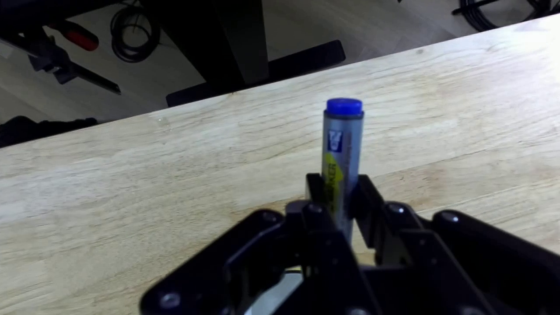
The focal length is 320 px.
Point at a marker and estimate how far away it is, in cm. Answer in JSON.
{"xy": [343, 116], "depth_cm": 14.8}
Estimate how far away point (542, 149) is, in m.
0.384
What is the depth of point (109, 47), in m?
1.119
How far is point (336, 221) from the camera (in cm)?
16.3
